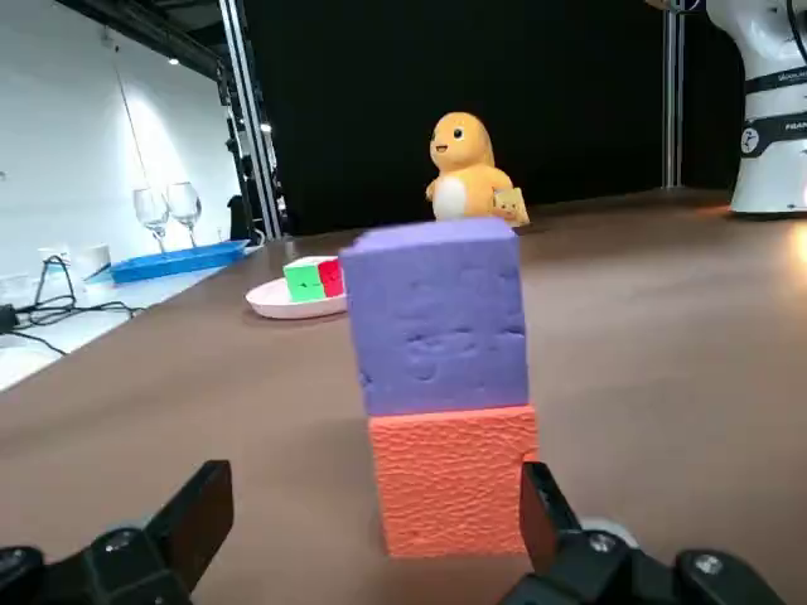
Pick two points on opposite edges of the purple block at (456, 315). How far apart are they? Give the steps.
True size ≈ 5.8 cm
Opposite edges: (351, 324), (522, 310)
Size in pixels = √((522 - 351)² + (324 - 310)²) = 172 px
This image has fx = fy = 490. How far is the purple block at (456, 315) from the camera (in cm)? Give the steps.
Distance = focal length · true size / size in pixels = 490 · 5.8 / 172 = 16.5 cm
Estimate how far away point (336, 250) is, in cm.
104.6
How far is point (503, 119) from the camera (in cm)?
133.0
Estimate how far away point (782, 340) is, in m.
0.332
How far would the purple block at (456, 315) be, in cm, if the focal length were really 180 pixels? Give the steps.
Distance = focal length · true size / size in pixels = 180 · 5.8 / 172 = 6.1 cm
